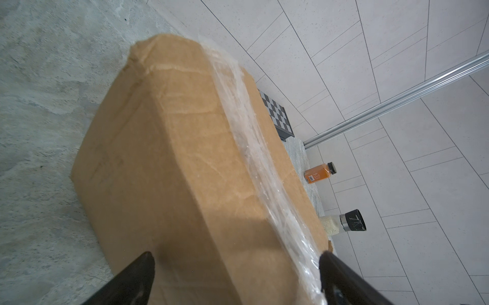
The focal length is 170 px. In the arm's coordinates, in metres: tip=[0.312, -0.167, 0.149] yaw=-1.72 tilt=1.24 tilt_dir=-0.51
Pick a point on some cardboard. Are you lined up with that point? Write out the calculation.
Cardboard: at (162, 181)
Spot straight below the gripper: (234, 261)
Offset right in the image ≈ -0.048 m
Offset up in the image ≈ 0.030 m
Image right, in the arm's axes = (cos(yaw), sin(yaw)) = (cos(-1.72), sin(-1.72)) = (-0.149, -0.989)
Image up, in the arm's axes = (-sin(yaw), cos(yaw)) = (0.989, -0.149)
Move = offset right × image right + offset up × image up = -0.048 × (-0.149, -0.989) + 0.030 × (0.989, -0.149) = (0.037, 0.043) m
New position = tip + move = (0.312, -0.167) + (0.037, 0.043) = (0.349, -0.124) m
Distance to move = √(0.037² + 0.043²) = 0.057 m
Lined up (within 0.02 m)? 0.057 ≥ 0.02, so no
